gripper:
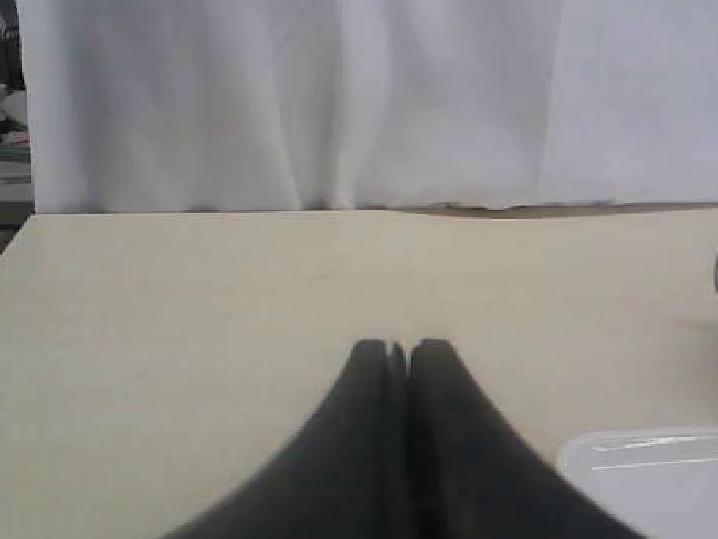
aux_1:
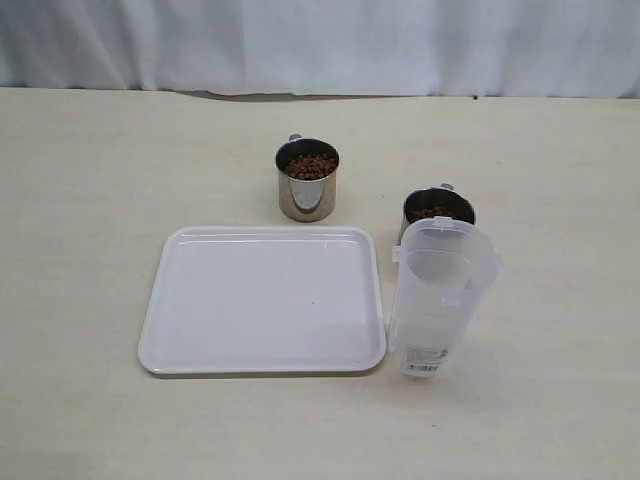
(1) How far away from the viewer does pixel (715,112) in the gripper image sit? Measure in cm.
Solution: 66.1
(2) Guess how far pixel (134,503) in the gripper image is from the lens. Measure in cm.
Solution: 39.9
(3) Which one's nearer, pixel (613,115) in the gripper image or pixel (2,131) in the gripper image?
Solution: pixel (613,115) in the gripper image
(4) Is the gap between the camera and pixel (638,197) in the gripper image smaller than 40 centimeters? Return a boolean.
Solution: False
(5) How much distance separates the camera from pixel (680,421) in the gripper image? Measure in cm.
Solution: 44.3
